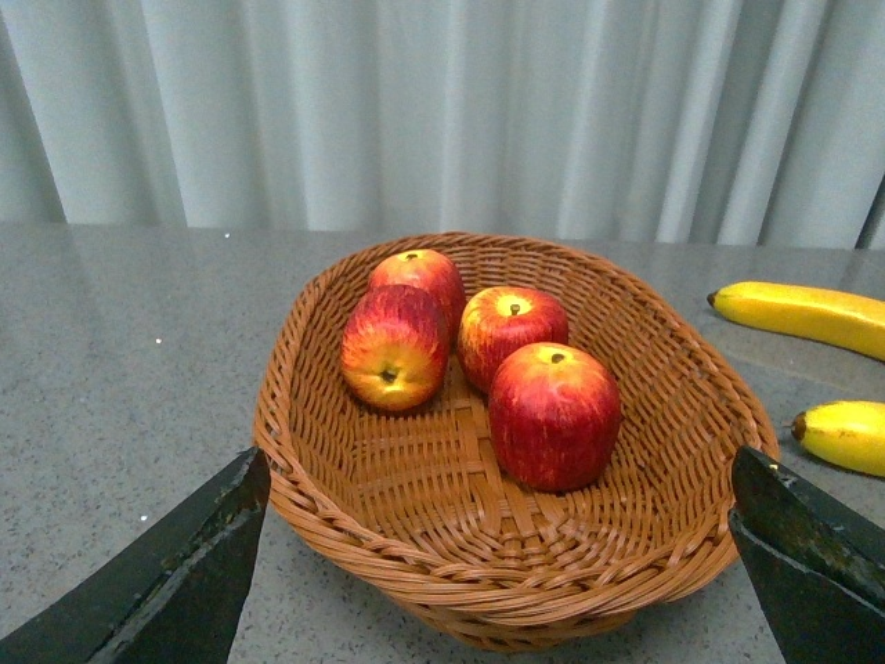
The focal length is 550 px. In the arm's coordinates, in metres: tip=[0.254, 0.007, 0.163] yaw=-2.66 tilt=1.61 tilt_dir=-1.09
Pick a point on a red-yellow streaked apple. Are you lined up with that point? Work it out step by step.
Red-yellow streaked apple: pixel (505, 318)
Where the gripper would land if lowered vertically: below the image
Gap right in the image ≈ 0.032 m
Gap up in the image ≈ 0.218 m
Image right, in the arm's axes = (cos(yaw), sin(yaw)) = (cos(-2.66), sin(-2.66)) = (-0.886, -0.463)
Image up, in the arm's axes = (-sin(yaw), cos(yaw)) = (0.463, -0.886)
Move = gap right × image right + gap up × image up = 0.032 × (-0.886, -0.463) + 0.218 × (0.463, -0.886) = (0.073, -0.208) m
New position = tip + move = (0.254, 0.007) + (0.073, -0.208) = (0.327, -0.201) m
Distance to move = √(0.073² + (-0.208)²) = 0.220 m
Lined up (within 0.02 m)? 0.220 ≥ 0.02, so no
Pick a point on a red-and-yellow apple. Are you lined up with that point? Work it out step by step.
Red-and-yellow apple: pixel (555, 397)
Where the gripper would land if lowered vertically: below the image
Gap right in the image ≈ 0.047 m
Gap up in the image ≈ 0.137 m
Image right, in the arm's axes = (cos(yaw), sin(yaw)) = (cos(-2.66), sin(-2.66)) = (-0.886, -0.463)
Image up, in the arm's axes = (-sin(yaw), cos(yaw)) = (0.463, -0.886)
Move = gap right × image right + gap up × image up = 0.047 × (-0.886, -0.463) + 0.137 × (0.463, -0.886) = (0.022, -0.143) m
New position = tip + move = (0.254, 0.007) + (0.022, -0.143) = (0.276, -0.136) m
Distance to move = √(0.022² + (-0.143)²) = 0.145 m
Lined up (within 0.02 m)? 0.145 ≥ 0.02, so no
